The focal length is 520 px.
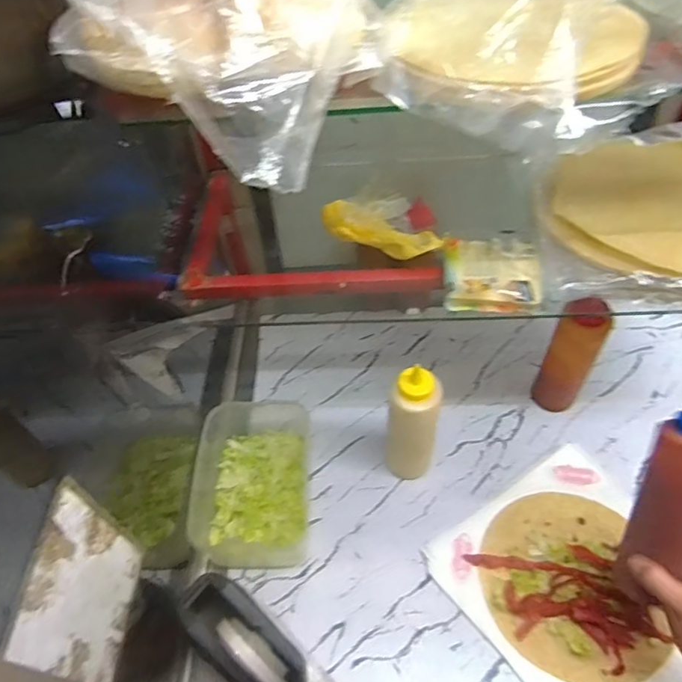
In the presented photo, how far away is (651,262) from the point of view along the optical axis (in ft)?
1.60

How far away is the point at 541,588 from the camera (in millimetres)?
569

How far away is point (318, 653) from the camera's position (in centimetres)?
55.6

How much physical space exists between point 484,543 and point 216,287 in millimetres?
440

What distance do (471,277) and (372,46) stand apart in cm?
23.4

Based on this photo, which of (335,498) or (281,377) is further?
(281,377)

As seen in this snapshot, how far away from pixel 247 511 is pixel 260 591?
9.6cm

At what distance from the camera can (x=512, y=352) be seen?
810 mm

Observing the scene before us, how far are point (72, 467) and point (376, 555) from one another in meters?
0.45

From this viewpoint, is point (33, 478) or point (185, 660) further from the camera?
point (33, 478)

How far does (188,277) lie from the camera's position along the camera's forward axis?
1.912ft

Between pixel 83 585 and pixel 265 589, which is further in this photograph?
pixel 265 589

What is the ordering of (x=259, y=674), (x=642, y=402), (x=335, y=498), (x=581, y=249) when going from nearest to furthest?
(x=259, y=674), (x=581, y=249), (x=335, y=498), (x=642, y=402)

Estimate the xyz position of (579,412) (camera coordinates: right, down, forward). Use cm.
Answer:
(33.5, 10.1, 73.5)

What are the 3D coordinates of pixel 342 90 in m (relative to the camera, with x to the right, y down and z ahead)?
(0.001, -0.185, 0.387)

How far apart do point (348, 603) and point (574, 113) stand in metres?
0.53

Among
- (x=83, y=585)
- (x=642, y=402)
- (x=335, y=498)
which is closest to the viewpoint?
(x=83, y=585)

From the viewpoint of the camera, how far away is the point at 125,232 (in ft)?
4.01

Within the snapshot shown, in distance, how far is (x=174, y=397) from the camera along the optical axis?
5.130 feet

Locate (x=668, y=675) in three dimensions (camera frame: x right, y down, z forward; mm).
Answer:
(334, 341, 528)

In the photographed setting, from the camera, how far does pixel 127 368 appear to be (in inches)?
57.32

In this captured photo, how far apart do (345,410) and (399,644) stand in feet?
1.01

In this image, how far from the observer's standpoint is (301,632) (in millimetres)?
573
